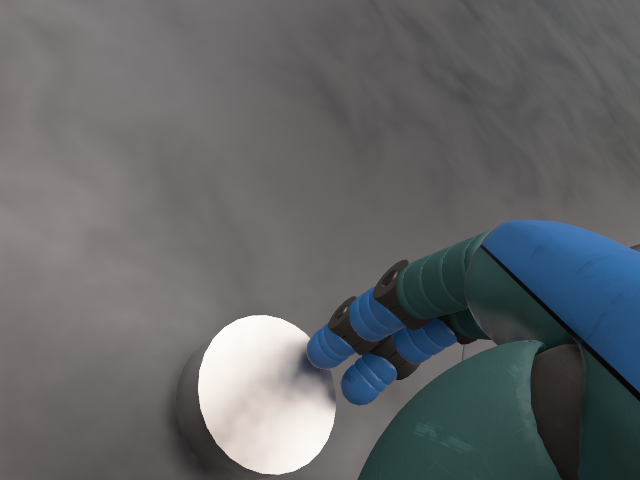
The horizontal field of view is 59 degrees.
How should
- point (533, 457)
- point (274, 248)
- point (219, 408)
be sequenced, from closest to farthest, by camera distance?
point (533, 457)
point (219, 408)
point (274, 248)

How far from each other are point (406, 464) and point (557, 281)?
0.039m

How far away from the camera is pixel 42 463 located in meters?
0.159

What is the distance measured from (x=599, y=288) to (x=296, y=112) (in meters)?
0.216

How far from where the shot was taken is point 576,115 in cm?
48.5

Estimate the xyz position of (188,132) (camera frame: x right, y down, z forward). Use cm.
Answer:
(-5.5, -4.5, 23.8)

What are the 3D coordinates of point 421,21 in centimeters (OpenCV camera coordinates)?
(7.1, -15.2, 39.8)

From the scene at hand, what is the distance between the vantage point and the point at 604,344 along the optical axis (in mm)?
75

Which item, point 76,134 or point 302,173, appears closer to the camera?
point 76,134

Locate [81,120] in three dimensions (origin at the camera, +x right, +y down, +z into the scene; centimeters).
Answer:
(-8.9, -4.4, 21.2)

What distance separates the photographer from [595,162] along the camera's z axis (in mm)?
465

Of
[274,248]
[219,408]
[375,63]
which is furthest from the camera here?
[375,63]

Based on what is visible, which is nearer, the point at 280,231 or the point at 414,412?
the point at 414,412

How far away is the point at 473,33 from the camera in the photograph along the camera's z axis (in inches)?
17.23

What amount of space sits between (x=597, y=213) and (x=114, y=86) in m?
0.354

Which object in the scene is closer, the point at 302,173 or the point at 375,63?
the point at 302,173

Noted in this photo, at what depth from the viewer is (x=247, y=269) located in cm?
22.6

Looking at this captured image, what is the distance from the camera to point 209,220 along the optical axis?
226 millimetres

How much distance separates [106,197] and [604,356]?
0.176 metres

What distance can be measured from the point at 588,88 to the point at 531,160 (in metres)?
0.181

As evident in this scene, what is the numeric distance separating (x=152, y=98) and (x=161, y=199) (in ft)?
0.155

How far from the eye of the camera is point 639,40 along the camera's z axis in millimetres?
699

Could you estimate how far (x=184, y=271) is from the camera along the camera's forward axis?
0.688 ft
